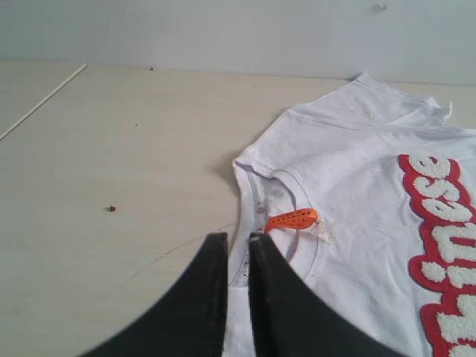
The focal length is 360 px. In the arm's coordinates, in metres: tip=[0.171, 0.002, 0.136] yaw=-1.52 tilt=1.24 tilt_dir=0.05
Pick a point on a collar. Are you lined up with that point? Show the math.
Collar: at (251, 182)
Spot straight below the gripper: below the image
Error right in the image ≈ 0.017 m
Error up in the image ≈ 0.233 m
Image right, in the arm's axes = (cos(yaw), sin(yaw)) = (cos(-1.52), sin(-1.52)) = (0.051, -0.999)
Image up, in the arm's axes = (-sin(yaw), cos(yaw)) = (0.999, 0.051)
Move = error right · image right + error up · image up = 0.017 · (0.051, -0.999) + 0.233 · (0.999, 0.051) = (0.234, -0.005) m
Goal = tip + move = (0.171, 0.002) + (0.234, -0.005) = (0.405, -0.003) m
Distance to move = √(0.234² + (-0.005)²) = 0.234 m
Lined up (within 0.02 m)? 0.234 ≥ 0.02, so no
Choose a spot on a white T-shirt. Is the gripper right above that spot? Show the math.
White T-shirt: at (350, 149)
Spot straight below the gripper: below the image
Error right in the image ≈ 0.147 m
Error up in the image ≈ 0.305 m
Image right, in the arm's axes = (cos(yaw), sin(yaw)) = (cos(-1.52), sin(-1.52)) = (0.051, -0.999)
Image up, in the arm's axes = (-sin(yaw), cos(yaw)) = (0.999, 0.051)
Move = error right · image right + error up · image up = 0.147 · (0.051, -0.999) + 0.305 · (0.999, 0.051) = (0.312, -0.131) m
Goal = tip + move = (0.171, 0.002) + (0.312, -0.131) = (0.483, -0.129) m
Distance to move = √(0.312² + (-0.131)²) = 0.338 m
Lined up (within 0.02 m)? 0.338 ≥ 0.02, so no
